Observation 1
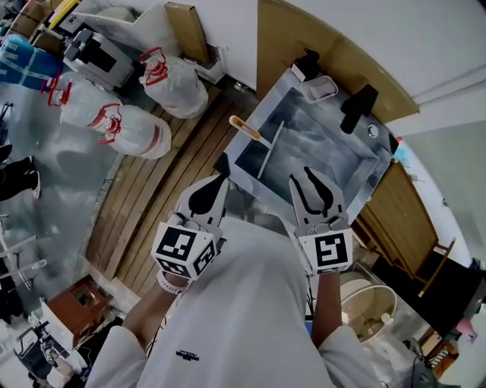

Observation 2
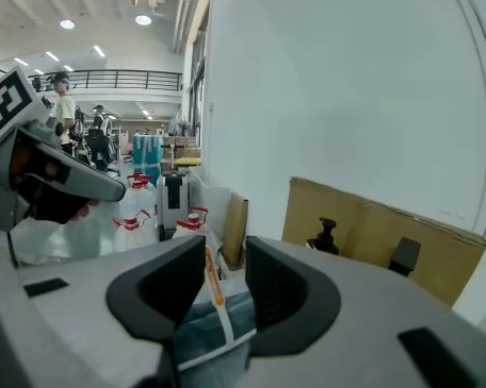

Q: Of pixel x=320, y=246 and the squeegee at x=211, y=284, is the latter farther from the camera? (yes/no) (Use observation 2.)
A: No.
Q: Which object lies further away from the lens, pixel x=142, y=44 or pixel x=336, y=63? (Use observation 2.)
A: pixel x=142, y=44
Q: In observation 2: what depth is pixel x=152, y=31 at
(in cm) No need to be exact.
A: 314
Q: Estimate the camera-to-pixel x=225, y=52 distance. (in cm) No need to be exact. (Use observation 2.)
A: 112
